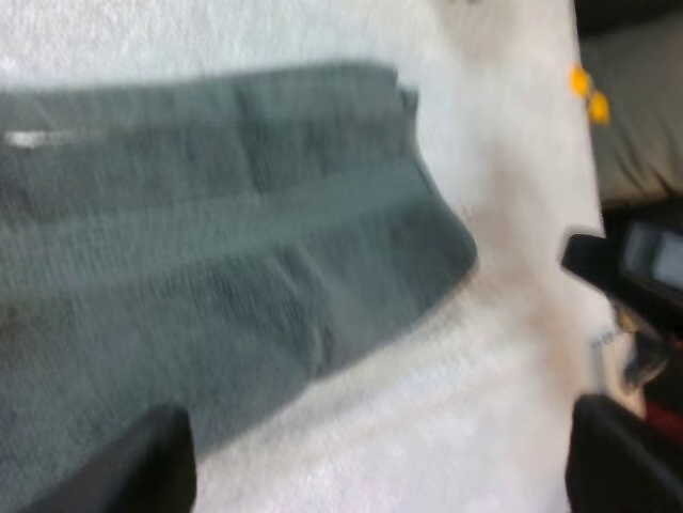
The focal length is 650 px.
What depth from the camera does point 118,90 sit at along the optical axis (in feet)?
0.797

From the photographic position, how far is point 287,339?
0.970 feet

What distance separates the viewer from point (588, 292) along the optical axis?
1.959 feet

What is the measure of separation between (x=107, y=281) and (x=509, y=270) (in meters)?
0.317

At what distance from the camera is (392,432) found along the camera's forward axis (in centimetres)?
34.7

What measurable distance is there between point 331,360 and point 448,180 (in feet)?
0.545

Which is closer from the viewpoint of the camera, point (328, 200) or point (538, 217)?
point (328, 200)

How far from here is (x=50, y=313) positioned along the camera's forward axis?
21.5 cm

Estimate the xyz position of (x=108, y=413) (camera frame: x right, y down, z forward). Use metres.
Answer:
(-0.086, 0.050, 0.227)

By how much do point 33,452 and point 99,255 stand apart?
0.068 m

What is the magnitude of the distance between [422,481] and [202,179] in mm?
208

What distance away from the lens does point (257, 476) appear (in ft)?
0.901

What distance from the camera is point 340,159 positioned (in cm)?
34.0

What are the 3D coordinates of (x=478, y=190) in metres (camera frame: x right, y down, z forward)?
(0.086, -0.054, 0.454)

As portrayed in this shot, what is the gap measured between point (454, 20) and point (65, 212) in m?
0.323

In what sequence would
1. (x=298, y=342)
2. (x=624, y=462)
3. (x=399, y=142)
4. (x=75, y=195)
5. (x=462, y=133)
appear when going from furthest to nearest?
(x=462, y=133)
(x=399, y=142)
(x=298, y=342)
(x=75, y=195)
(x=624, y=462)

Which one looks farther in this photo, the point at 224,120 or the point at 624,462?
the point at 224,120

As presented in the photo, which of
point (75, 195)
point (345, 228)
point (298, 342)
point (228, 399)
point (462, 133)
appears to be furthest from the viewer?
point (462, 133)

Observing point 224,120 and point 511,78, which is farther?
point 511,78

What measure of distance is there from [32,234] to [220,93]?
0.104 metres

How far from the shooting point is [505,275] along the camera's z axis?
1.543 feet

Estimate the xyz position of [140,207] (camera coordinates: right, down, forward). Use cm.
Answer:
(-8.1, -2.3, 24.5)

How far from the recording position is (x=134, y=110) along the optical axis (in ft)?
0.811
